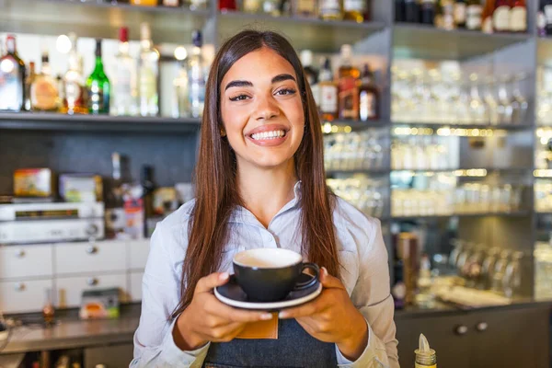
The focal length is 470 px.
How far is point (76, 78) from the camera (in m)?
1.797
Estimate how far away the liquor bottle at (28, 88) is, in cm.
176.3
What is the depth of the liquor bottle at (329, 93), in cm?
202.7
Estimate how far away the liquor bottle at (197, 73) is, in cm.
190.9
